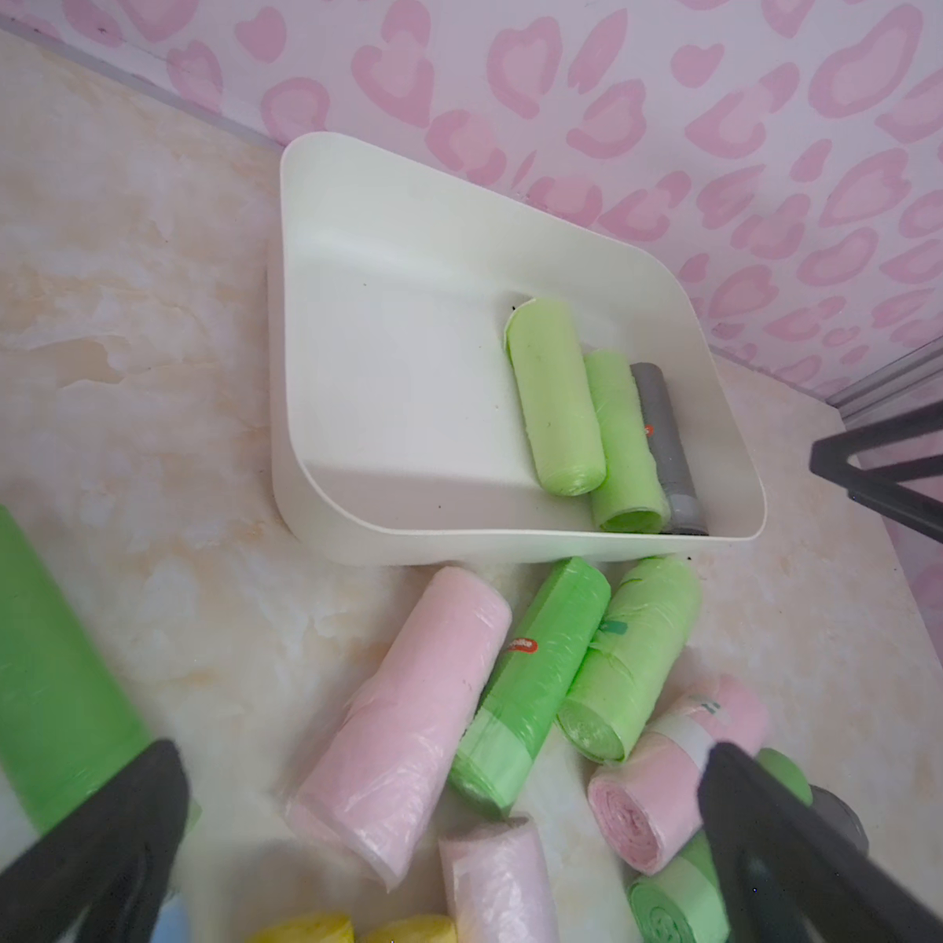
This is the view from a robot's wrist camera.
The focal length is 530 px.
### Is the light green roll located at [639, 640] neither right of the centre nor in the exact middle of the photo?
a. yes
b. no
b

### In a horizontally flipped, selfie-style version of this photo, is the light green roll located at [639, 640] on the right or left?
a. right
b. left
b

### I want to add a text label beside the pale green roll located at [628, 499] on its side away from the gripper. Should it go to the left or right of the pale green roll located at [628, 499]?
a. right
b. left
a

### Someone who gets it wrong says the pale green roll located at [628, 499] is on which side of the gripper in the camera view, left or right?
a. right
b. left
b

